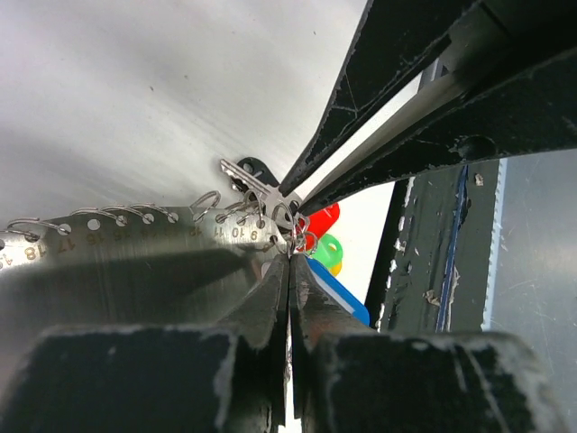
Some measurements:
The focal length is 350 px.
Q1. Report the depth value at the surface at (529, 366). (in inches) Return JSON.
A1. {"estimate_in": 1.2}

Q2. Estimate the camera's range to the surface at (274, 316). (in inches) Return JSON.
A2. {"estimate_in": 3.3}

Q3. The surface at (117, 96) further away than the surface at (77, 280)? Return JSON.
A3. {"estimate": true}

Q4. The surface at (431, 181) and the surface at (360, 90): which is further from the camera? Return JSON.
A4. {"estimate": "surface at (431, 181)"}

